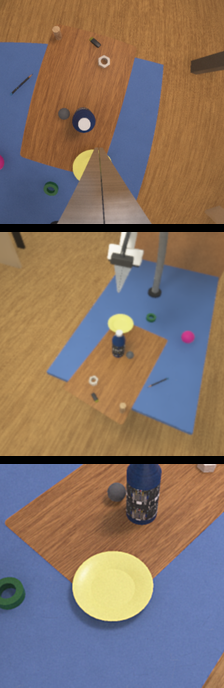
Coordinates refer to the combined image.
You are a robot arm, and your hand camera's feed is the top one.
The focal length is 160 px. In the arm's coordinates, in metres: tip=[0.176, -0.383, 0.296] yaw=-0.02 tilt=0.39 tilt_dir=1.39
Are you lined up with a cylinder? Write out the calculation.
Cylinder: pixel (57, 32)
Spot straight below the gripper: (86, 116)
Error right in the image ≈ -0.091 m
Error up in the image ≈ 0.262 m
Image right, in the arm's axes = (cos(yaw), sin(yaw)) = (cos(-0.02), sin(-0.02)) = (1.000, -0.020)
Image up, in the arm's axes = (-sin(yaw), cos(yaw)) = (0.020, 1.000)
Move = error right · image right + error up · image up = -0.091 · (1.000, -0.020) + 0.262 · (0.020, 1.000) = (-0.086, 0.264) m
New position = tip + move = (0.176, -0.383) + (-0.086, 0.264) = (0.090, -0.119) m
Length of the move = √((-0.086)² + 0.264²) = 0.278 m
Lined up (within 0.02 m)? 0.278 ≥ 0.02, so no
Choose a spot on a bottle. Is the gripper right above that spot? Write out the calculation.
Bottle: pixel (83, 121)
Spot straight below the gripper: (86, 116)
Error right in the image ≈ -0.009 m
Error up in the image ≈ -0.008 m
Image right, in the arm's axes = (cos(yaw), sin(yaw)) = (cos(-0.02), sin(-0.02)) = (1.000, -0.020)
Image up, in the arm's axes = (-sin(yaw), cos(yaw)) = (0.020, 1.000)
Move = error right · image right + error up · image up = -0.009 · (1.000, -0.020) + (-0.008) · (0.020, 1.000) = (-0.009, -0.008) m
New position = tip + move = (0.176, -0.383) + (-0.009, -0.008) = (0.167, -0.391) m
Length of the move = √((-0.009)² + (-0.008)²) = 0.012 m
Lined up (within 0.02 m)? 0.012 < 0.02, so yes
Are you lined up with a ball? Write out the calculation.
Ball: pixel (63, 113)
Spot straight below the gripper: (86, 116)
Error right in the image ≈ -0.069 m
Error up in the image ≈ -0.001 m
Image right, in the arm's axes = (cos(yaw), sin(yaw)) = (cos(-0.02), sin(-0.02)) = (1.000, -0.020)
Image up, in the arm's axes = (-sin(yaw), cos(yaw)) = (0.020, 1.000)
Move = error right · image right + error up · image up = -0.069 · (1.000, -0.020) + (-0.001) · (0.020, 1.000) = (-0.069, 0.000) m
New position = tip + move = (0.176, -0.383) + (-0.069, 0.000) = (0.107, -0.383) m
Length of the move = √((-0.069)² + 0.000²) = 0.069 m
Lined up (within 0.02 m)? 0.069 ≥ 0.02, so no
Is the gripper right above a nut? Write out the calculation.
Nut: pixel (105, 58)
Spot straight below the gripper: (86, 116)
Error right in the image ≈ 0.069 m
Error up in the image ≈ 0.187 m
Image right, in the arm's axes = (cos(yaw), sin(yaw)) = (cos(-0.02), sin(-0.02)) = (1.000, -0.020)
Image up, in the arm's axes = (-sin(yaw), cos(yaw)) = (0.020, 1.000)
Move = error right · image right + error up · image up = 0.069 · (1.000, -0.020) + 0.187 · (0.020, 1.000) = (0.073, 0.186) m
New position = tip + move = (0.176, -0.383) + (0.073, 0.186) = (0.249, -0.197) m
Length of the move = √(0.073² + 0.186²) = 0.200 m
Lined up (within 0.02 m)? 0.200 ≥ 0.02, so no
